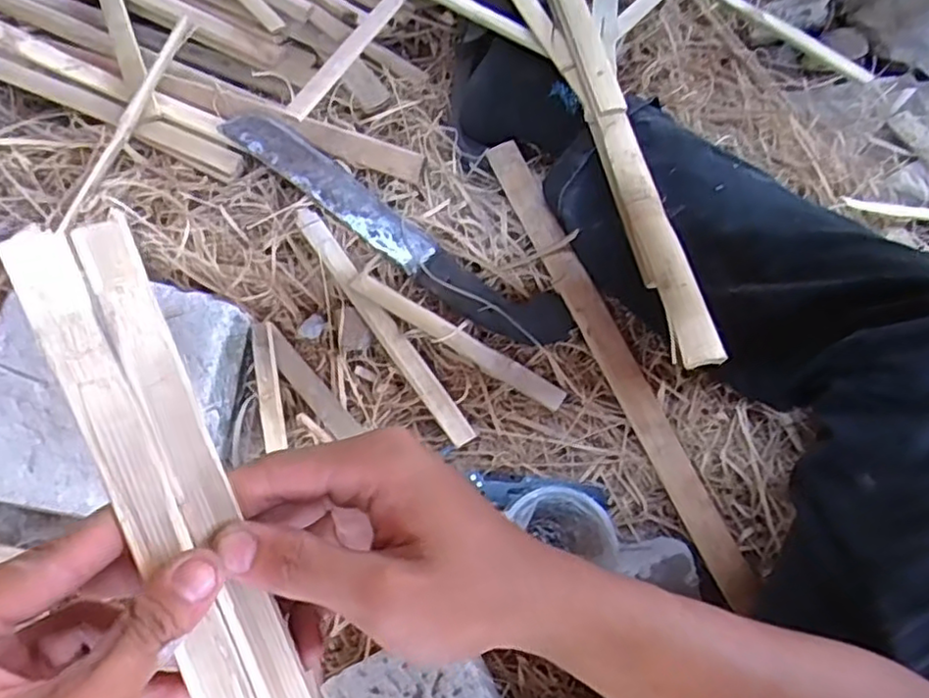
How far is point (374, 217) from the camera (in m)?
0.622
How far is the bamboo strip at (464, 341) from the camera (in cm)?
59.5
